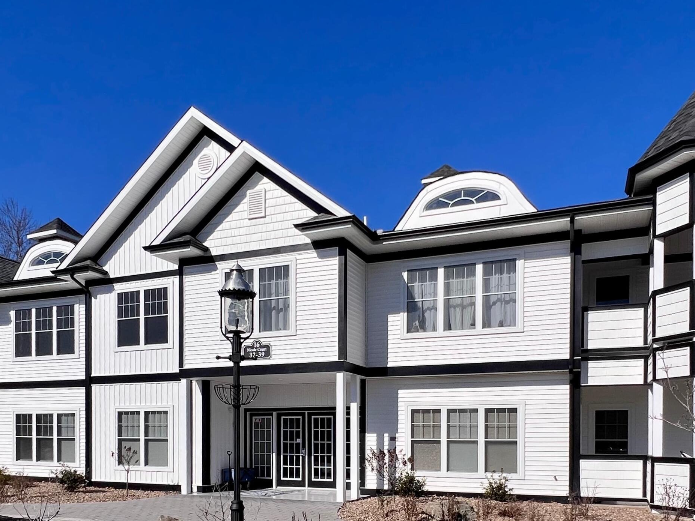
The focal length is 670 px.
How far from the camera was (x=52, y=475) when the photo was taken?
63.7ft

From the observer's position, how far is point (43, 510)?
1206cm

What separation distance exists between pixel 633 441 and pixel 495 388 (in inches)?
124

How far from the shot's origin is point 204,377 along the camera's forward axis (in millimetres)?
15944

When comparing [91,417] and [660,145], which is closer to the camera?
[660,145]

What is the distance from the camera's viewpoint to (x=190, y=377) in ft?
53.1

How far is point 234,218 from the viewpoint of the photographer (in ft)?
52.8

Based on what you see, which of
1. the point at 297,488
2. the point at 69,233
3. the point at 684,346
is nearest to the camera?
the point at 684,346

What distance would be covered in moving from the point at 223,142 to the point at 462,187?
20.9 feet

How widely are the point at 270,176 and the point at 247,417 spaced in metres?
6.44

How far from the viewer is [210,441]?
54.6 ft

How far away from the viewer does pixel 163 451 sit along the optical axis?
17492 mm

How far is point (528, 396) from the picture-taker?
46.7ft

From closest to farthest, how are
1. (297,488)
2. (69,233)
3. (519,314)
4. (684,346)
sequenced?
(684,346) < (519,314) < (297,488) < (69,233)

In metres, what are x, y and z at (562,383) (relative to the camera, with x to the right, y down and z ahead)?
(4.53, 2.59, 13.92)

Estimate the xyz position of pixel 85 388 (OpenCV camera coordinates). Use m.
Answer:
(-7.09, 3.46, 19.02)

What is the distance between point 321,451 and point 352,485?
8.07 ft

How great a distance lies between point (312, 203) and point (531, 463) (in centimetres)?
728

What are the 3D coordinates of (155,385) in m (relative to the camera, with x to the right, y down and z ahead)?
(-4.87, 3.17, 17.67)

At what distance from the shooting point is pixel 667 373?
1140 centimetres

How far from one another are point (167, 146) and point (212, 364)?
5948mm

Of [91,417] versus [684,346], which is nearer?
[684,346]
